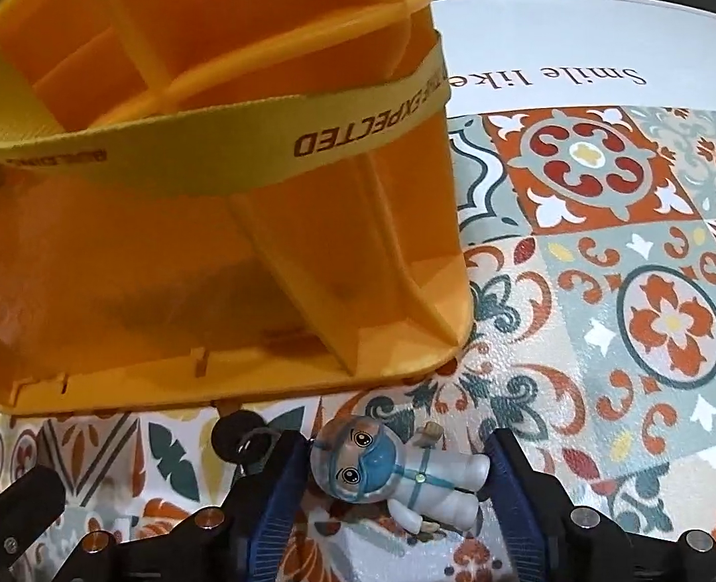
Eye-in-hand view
Depth estimate for the spot at (423, 460), please. In centimetres, please.
10.3
How far does the camera sit from the caddy at (178, 250)? In centimetres, please.
9.6
Which is the closer of the two, the spot at (196, 301) or the spot at (585, 54)?
spot at (196, 301)
